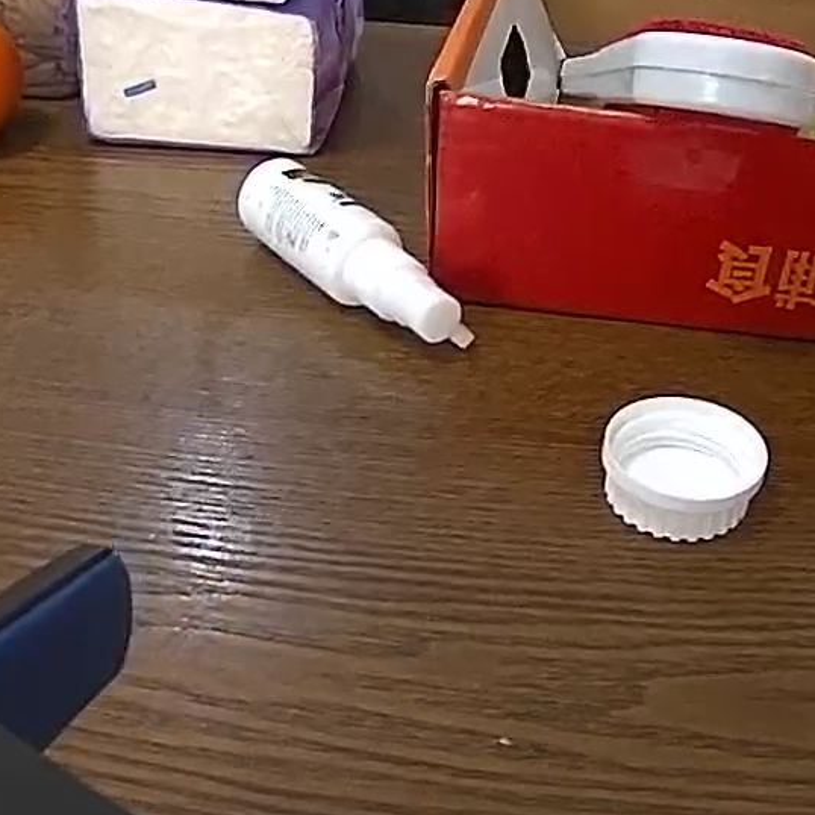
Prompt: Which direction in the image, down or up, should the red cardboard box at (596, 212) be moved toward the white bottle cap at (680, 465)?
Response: Down.

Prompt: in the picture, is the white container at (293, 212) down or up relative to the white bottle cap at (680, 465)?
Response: Up.

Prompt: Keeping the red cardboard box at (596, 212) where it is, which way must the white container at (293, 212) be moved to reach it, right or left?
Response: Right.

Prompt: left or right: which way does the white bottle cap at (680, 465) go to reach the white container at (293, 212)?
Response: Left.

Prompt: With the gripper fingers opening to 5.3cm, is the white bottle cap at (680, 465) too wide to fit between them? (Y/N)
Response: N.

